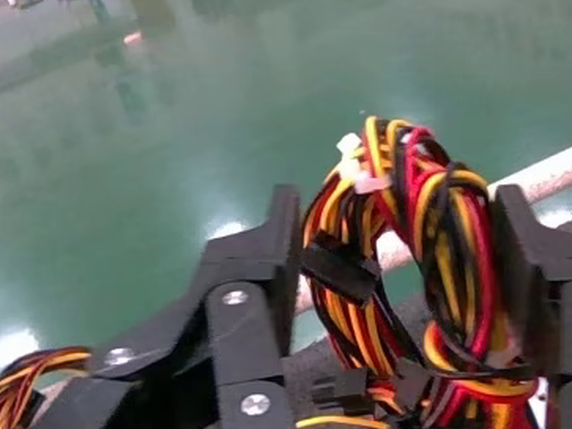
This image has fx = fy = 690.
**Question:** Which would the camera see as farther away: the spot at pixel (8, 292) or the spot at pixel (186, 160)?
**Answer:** the spot at pixel (186, 160)

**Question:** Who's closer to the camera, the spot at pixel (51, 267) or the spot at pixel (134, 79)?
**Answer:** the spot at pixel (51, 267)

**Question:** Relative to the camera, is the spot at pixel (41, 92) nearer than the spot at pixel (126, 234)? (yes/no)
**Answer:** no

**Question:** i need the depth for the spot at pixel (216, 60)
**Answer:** roughly 14.2 feet

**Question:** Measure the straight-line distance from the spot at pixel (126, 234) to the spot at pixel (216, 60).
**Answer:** roughly 6.0 feet

